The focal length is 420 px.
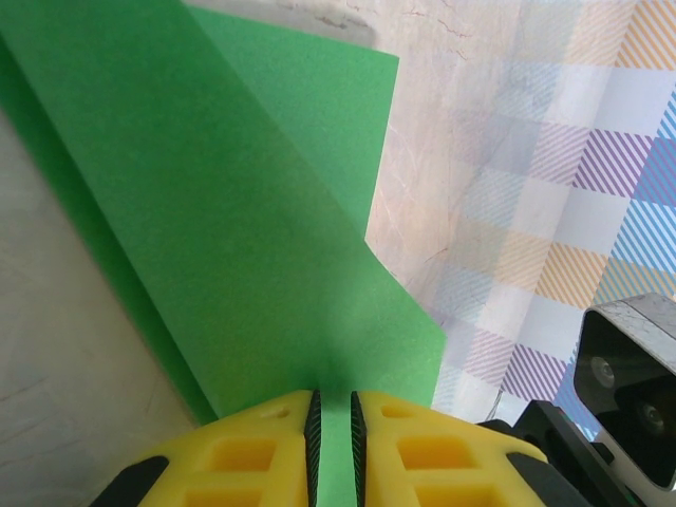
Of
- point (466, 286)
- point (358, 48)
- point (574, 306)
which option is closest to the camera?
point (358, 48)

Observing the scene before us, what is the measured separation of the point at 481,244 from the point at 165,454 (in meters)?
0.214

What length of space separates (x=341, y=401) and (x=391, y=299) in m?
0.030

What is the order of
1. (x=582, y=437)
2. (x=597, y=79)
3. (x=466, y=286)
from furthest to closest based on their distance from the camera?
(x=597, y=79), (x=466, y=286), (x=582, y=437)

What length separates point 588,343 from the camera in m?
0.136

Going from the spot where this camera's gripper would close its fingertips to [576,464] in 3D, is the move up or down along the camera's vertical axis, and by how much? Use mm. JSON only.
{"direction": "down", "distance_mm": 39}

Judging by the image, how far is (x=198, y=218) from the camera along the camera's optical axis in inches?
2.69

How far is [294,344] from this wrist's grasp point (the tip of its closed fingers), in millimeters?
18

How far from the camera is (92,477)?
6.8 cm

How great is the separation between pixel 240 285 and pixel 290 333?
0.019 m

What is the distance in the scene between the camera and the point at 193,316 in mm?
75

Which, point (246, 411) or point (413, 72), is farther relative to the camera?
point (413, 72)

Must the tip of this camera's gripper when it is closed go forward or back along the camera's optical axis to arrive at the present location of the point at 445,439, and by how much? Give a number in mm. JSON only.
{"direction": "back", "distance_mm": 23}

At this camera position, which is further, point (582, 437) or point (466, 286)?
point (466, 286)

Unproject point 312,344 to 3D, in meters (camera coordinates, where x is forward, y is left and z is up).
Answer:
(0.098, 0.005, -0.021)

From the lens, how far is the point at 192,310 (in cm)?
7.4

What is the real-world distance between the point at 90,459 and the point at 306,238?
0.180 ft

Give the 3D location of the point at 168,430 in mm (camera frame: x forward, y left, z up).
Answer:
(80, 32, -34)

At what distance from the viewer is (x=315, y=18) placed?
0.077 m

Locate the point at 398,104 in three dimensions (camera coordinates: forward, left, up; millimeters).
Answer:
(112, -18, 41)

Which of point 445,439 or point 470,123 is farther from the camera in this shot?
point 470,123

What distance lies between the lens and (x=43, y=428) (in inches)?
2.32

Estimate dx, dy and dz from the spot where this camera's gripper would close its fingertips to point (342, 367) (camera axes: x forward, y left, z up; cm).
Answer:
(1.3, -0.2, 0.7)

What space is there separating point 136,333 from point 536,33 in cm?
22.3

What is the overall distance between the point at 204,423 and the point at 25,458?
0.034 meters

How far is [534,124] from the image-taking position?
0.851 feet

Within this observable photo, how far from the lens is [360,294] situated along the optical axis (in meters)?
0.105
